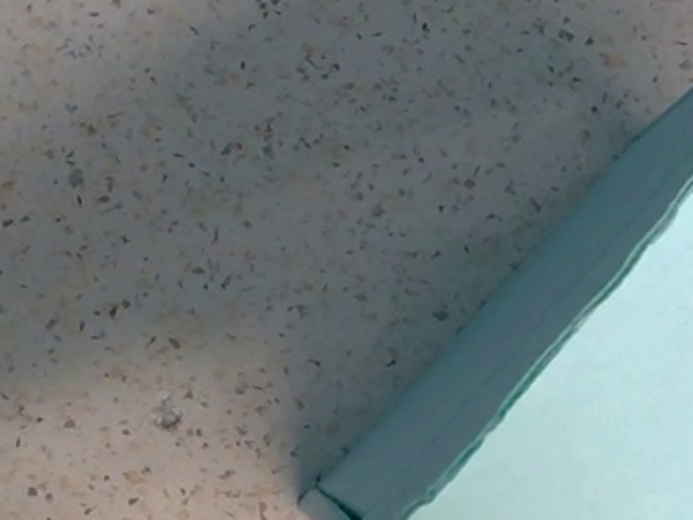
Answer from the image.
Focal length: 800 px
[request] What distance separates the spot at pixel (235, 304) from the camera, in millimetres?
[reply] 223 mm
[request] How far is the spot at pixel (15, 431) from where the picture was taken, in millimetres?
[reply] 208 mm
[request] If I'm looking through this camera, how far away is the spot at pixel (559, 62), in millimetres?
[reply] 252 mm
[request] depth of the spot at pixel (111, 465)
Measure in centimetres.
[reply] 20.9 cm
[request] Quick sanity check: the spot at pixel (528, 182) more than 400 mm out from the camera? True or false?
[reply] False
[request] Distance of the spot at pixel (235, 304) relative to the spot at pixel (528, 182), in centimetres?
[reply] 9.5 cm
